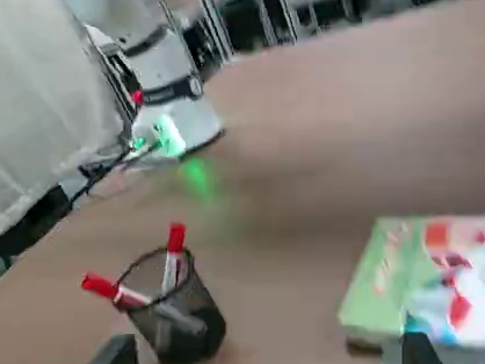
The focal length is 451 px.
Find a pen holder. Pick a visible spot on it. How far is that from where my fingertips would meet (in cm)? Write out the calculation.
Where the fingertips would meet: at (273, 334), depth ~ 15.6 cm
Pen holder: at (190, 319), depth ~ 45.3 cm
Ahead = object depth - fingertip depth = 45.3 - 15.6 = 29.7 cm
Right of the fingertips ~ -10.1 cm
Down from the fingertips ~ 8.8 cm
Total distance = sqrt(ahead**2 + right**2 + down**2) = sqrt(29.7**2 + (-10.1)**2 + 8.8**2) = 32.6 cm
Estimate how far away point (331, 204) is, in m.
0.614
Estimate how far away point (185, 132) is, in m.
0.939
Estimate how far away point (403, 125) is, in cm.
72.4
